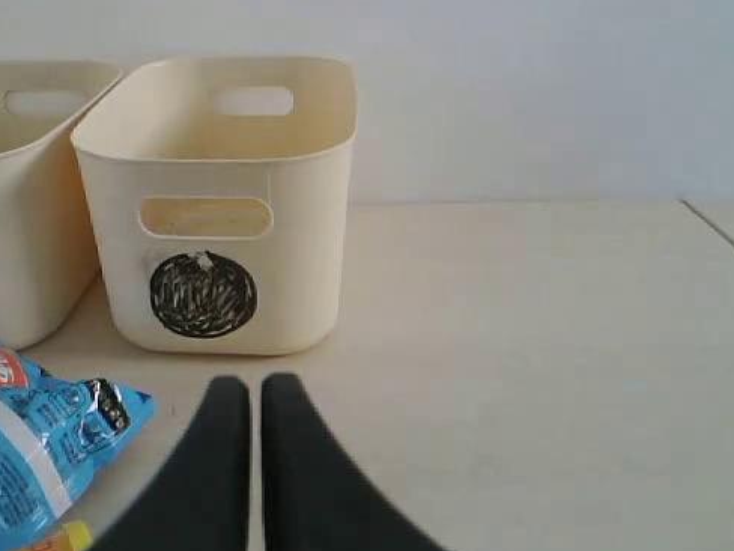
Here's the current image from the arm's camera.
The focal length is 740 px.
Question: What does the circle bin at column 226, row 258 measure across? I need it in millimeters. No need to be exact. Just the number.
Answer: 157

